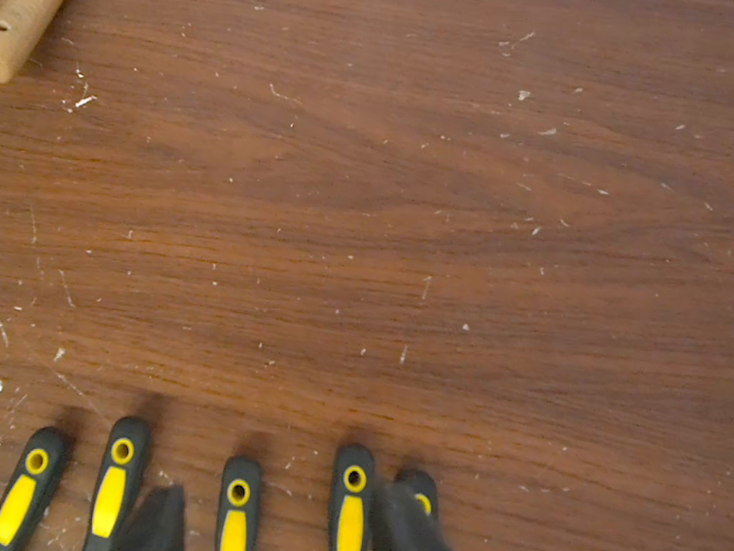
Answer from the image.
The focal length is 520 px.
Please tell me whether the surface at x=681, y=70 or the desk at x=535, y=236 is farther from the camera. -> The surface at x=681, y=70 lies farther out.
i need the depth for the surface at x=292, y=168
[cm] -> 26.1 centimeters from the camera.
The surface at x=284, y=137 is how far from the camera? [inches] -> Maybe 10.4 inches.
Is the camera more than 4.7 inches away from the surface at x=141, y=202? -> yes
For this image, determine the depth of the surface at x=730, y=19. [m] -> Close to 0.345 meters.
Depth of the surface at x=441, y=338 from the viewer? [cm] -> Roughly 25.2 centimeters.
